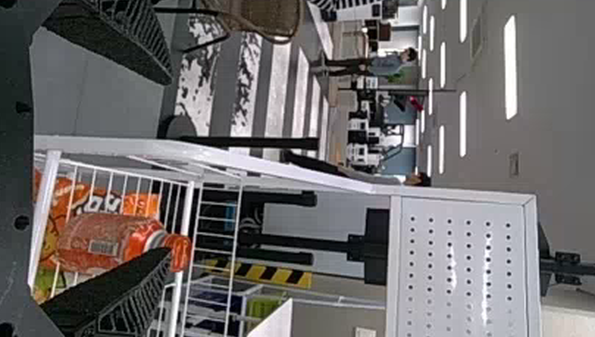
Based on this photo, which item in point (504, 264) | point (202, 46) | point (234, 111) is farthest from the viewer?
point (234, 111)

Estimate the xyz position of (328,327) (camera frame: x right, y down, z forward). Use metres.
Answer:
(0.200, 1.029, 2.063)

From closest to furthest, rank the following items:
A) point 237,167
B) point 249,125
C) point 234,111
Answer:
point 237,167, point 234,111, point 249,125

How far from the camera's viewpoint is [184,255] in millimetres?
332

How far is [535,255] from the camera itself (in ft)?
1.371

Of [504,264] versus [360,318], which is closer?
[504,264]

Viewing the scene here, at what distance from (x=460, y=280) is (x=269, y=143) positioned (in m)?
1.444

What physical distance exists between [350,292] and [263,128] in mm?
1928

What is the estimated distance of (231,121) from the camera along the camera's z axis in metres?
2.682

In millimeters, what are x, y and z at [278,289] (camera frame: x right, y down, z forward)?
(-127, 804, 2129)

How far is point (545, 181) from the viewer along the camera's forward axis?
119.14 inches

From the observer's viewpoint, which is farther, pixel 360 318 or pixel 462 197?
pixel 360 318

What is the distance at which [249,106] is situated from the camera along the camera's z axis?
3.011m

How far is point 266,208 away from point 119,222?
2.026m

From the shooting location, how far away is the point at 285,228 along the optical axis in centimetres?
227.7

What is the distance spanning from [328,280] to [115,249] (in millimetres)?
1986

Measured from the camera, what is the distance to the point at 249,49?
2.947 meters

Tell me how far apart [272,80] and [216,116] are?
1318 mm

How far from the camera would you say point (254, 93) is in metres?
3.120

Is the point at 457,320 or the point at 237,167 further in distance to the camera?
the point at 457,320

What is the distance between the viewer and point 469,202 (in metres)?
0.448

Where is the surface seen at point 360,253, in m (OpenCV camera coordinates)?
(0.266, 0.359, 1.341)

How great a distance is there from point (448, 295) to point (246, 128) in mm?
2701
